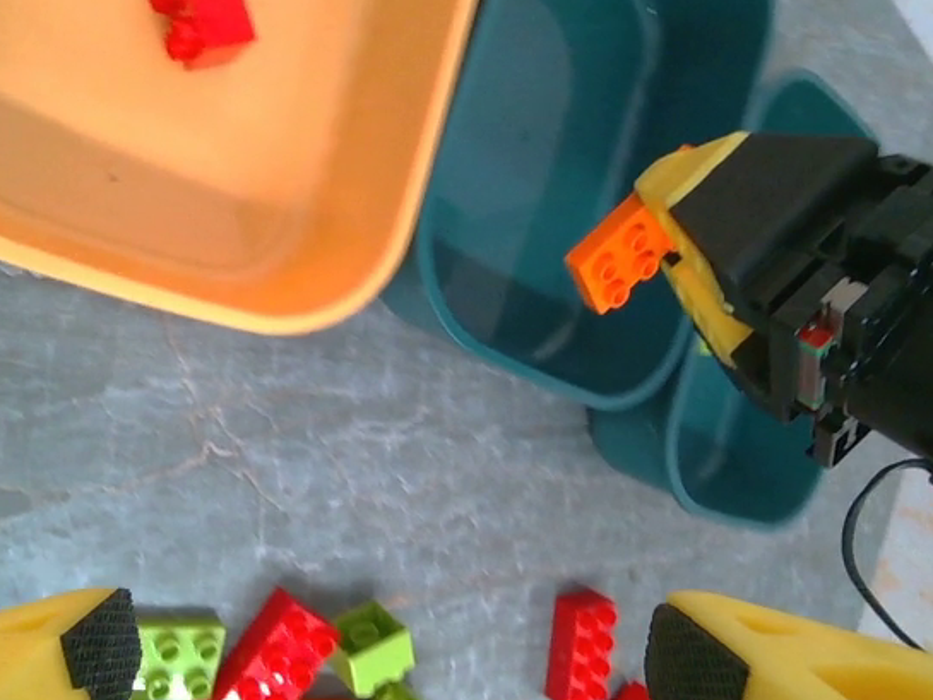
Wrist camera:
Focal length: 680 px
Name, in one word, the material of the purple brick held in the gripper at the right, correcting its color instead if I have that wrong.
Orange
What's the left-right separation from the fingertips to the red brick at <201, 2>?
Around 6 centimetres to the left.
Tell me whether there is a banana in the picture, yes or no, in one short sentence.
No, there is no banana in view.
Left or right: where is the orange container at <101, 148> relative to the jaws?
From what I can see, left.
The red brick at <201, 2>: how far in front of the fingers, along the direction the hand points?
Something like 18 centimetres.
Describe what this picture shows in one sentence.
A black and yellow robotic gripper holds a toy brick over open bins on a grey surface, with more toy bricks scattered at the bottom of the view.
